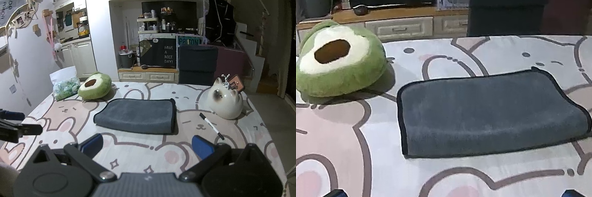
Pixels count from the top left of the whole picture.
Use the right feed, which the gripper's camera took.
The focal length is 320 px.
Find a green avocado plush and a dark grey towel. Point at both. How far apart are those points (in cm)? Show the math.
Green avocado plush: at (337, 59), depth ~ 50.6 cm
Dark grey towel: at (489, 112), depth ~ 51.6 cm
Difference in the image plane ~ 26.9 cm
Depth difference = 51.6 - 50.6 = 1.0 cm
Distance = sqrt(difference in the image plane**2 + depth difference**2) = sqrt(26.9**2 + 1.0**2) = 26.9 cm
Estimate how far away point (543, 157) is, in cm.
45.9
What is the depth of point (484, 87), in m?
0.578
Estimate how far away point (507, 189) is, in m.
0.415
